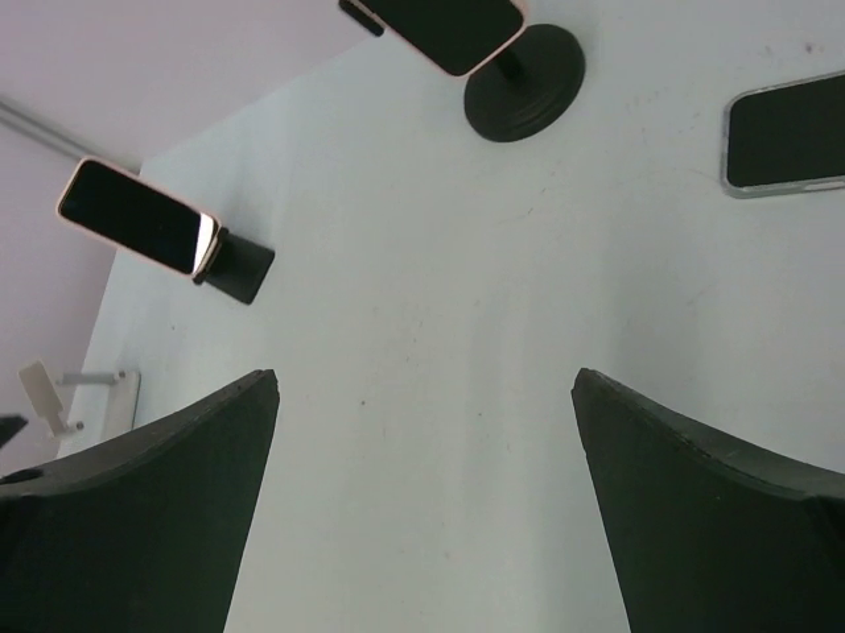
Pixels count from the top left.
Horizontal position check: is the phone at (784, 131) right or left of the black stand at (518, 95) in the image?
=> right
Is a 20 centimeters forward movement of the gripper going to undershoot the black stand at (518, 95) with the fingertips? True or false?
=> true
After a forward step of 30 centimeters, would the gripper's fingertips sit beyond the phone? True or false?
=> true
